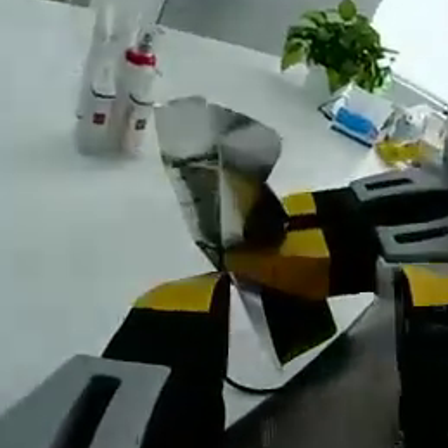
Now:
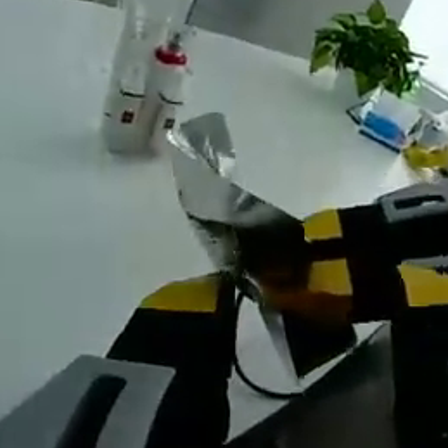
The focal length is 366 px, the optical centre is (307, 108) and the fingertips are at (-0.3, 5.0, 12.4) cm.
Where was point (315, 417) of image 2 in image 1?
[301, 410]
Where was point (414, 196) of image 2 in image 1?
[384, 180]
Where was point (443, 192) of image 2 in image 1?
[412, 176]
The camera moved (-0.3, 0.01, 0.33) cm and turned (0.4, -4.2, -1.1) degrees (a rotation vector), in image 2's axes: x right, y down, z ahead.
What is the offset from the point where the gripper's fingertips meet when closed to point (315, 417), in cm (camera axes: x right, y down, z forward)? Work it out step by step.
Match in image 1: (301, 410)
Lens distortion: too large to triangulate
Depth ≈ 20.6 cm
Right of the camera ≈ 0.6 cm
Down from the camera ≈ 23.7 cm
From the fingertips = (right, down, depth) - fingertips = (0.6, 23.7, 20.6) - (-0.3, 5.0, 12.4) = (0.9, 18.7, 8.2) cm
Between the fingers? no
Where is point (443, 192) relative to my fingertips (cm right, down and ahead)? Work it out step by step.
Match in image 1: (412, 176)
Lens distortion: too large to triangulate
Depth ≈ 17.6 cm
Right of the camera ≈ 7.0 cm
Down from the camera ≈ 4.3 cm
From the fingertips = (right, down, depth) - fingertips = (7.0, 4.3, 17.6) - (-0.3, 5.0, 12.4) = (7.3, -0.7, 5.2) cm
Between the fingers? no
